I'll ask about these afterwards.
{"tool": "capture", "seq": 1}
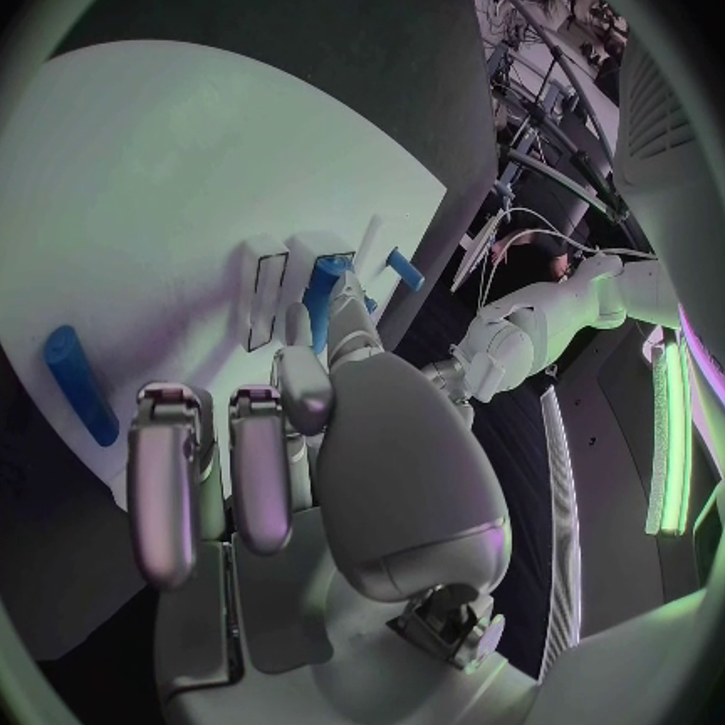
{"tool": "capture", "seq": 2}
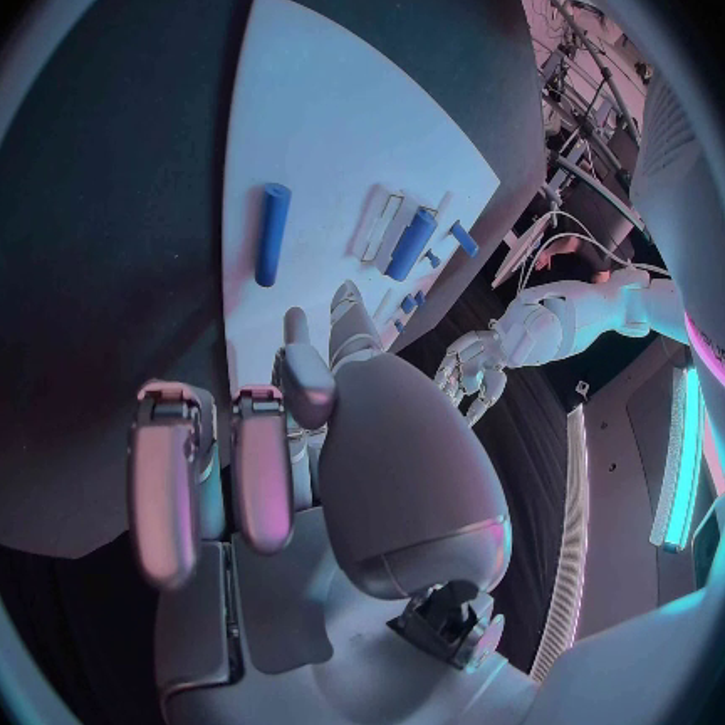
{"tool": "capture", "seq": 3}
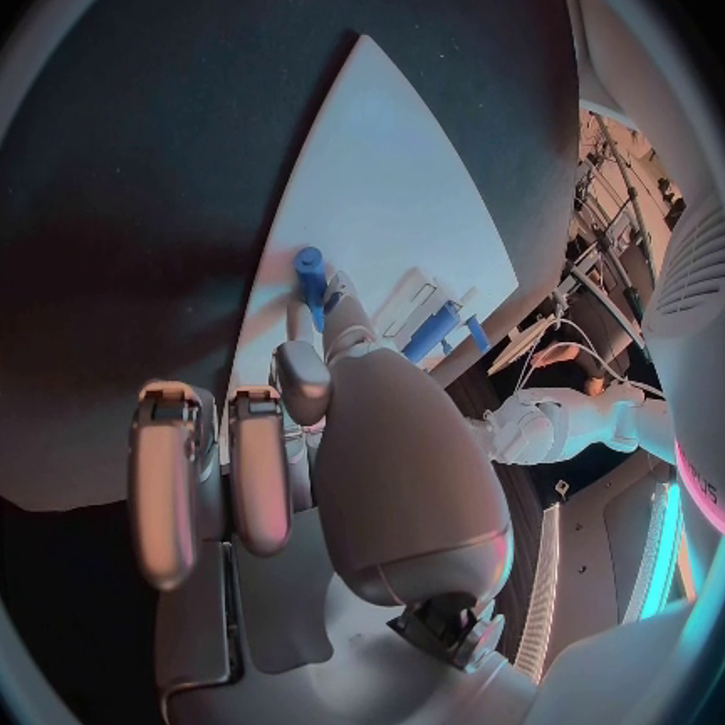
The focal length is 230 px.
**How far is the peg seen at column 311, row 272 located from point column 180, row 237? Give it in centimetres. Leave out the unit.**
6

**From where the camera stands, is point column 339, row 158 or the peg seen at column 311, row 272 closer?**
point column 339, row 158

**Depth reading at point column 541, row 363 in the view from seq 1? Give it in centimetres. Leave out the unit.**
29

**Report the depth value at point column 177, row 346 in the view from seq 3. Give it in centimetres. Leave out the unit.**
11

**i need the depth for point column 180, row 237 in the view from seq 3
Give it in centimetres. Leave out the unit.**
7

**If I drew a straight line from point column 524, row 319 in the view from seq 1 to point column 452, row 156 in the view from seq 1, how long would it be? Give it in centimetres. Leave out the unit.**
21

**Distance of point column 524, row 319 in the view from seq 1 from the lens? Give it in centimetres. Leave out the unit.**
29

